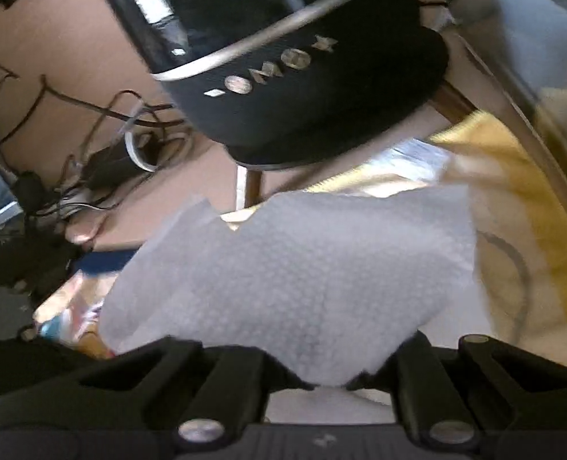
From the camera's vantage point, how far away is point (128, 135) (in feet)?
1.493

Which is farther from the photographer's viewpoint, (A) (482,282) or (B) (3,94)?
(B) (3,94)

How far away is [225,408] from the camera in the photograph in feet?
0.206

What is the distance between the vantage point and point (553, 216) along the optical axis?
8.16 inches

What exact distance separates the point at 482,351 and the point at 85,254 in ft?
0.751

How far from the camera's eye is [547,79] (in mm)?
193

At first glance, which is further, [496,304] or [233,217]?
[233,217]

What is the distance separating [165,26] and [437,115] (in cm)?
20.6

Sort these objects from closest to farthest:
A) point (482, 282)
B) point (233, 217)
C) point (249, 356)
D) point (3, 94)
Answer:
1. point (249, 356)
2. point (482, 282)
3. point (233, 217)
4. point (3, 94)

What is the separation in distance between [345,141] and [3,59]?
0.514m

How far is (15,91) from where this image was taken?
0.499 m

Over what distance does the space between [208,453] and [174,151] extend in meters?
0.510

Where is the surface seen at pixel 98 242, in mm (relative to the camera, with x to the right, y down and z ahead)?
(-221, 17, 473)

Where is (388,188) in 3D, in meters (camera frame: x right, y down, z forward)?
(0.073, -0.028, 0.288)

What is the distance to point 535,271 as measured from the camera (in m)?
0.195

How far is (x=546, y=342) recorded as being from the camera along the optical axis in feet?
0.549

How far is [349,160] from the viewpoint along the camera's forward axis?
33.2 cm

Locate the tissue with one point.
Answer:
(303,280)
